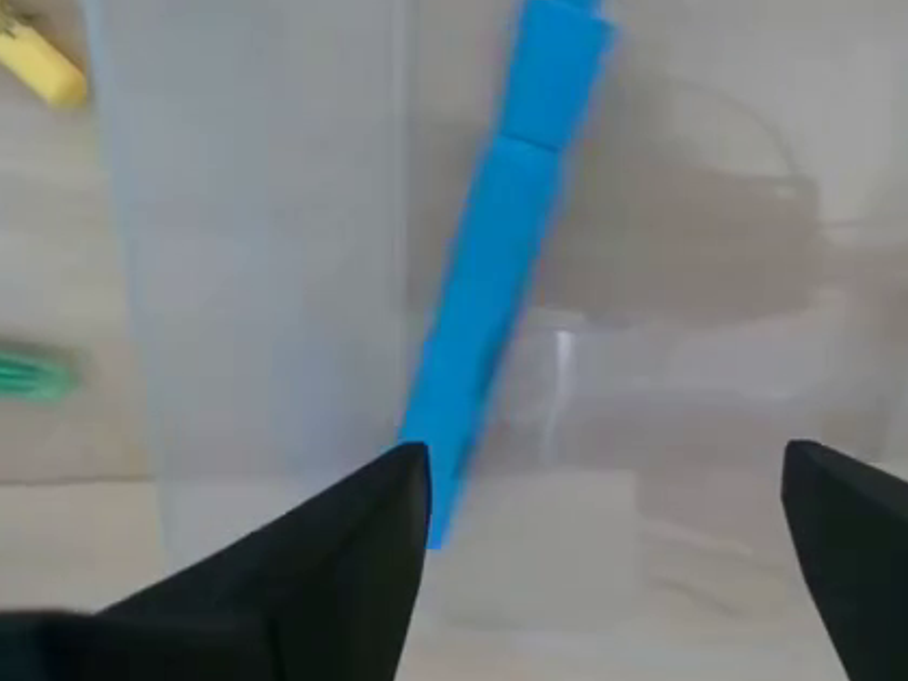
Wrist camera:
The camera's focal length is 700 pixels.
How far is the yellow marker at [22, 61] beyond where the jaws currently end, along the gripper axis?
0.049 m

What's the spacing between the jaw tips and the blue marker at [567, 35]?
0.076 m

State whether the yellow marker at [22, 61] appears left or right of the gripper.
left

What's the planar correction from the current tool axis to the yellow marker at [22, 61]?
left by 0.113 m; up by 0.063 m

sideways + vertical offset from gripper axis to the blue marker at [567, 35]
left by 0.007 m; up by 0.067 m

